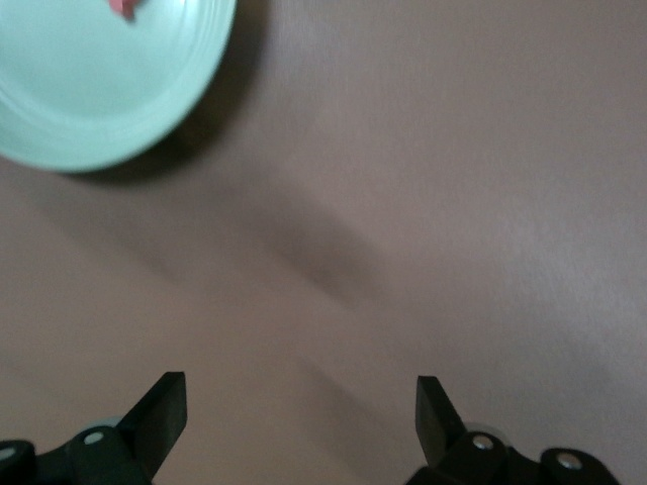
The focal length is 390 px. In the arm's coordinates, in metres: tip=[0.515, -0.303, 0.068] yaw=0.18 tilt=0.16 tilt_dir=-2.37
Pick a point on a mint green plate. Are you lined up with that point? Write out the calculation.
Mint green plate: pixel (97, 83)
Spot straight below the gripper: (325, 328)
Error right in the image: about -0.126 m
Error up in the image: about 0.145 m
Image right, in the arm's axes = (cos(yaw), sin(yaw)) = (cos(0.18), sin(0.18)) = (0.984, 0.179)
Image up, in the arm's axes = (-sin(yaw), cos(yaw)) = (-0.179, 0.984)
Move = error right * image right + error up * image up = -0.126 * (0.984, 0.179) + 0.145 * (-0.179, 0.984) = (-0.150, 0.120) m
Goal = tip + move = (0.515, -0.303) + (-0.150, 0.120) = (0.365, -0.183) m
Distance to move = sqrt((-0.150)^2 + 0.120^2) = 0.192 m
Lined up (within 0.02 m)? 0.192 >= 0.02, so no
